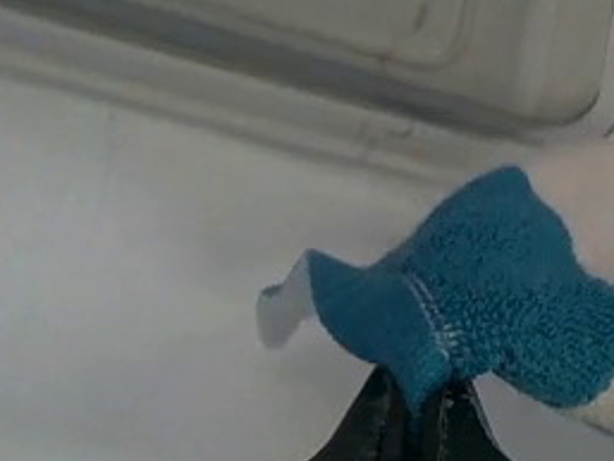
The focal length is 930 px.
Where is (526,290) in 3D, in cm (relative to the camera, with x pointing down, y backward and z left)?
(1.0, -14.7, -3.5)

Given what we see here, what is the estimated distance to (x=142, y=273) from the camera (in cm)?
45.8

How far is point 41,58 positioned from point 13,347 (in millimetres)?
135

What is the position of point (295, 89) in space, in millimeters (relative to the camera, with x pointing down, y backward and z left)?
(-72, -483, 5)

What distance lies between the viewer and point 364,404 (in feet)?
0.400

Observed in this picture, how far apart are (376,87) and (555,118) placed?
3.84 inches

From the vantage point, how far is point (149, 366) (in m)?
0.451

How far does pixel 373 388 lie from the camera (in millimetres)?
129

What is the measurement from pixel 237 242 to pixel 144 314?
0.055 metres

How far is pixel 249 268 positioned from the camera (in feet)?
1.528

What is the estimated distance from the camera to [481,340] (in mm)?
137

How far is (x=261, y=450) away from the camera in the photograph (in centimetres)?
45.2

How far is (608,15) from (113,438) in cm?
30.5

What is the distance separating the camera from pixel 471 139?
1.627 ft

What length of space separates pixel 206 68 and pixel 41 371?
0.162 meters

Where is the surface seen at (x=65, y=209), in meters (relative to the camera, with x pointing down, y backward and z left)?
(-0.010, -0.457, 0.109)

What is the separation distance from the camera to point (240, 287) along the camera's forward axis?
1.521 feet

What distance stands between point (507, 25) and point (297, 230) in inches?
6.54
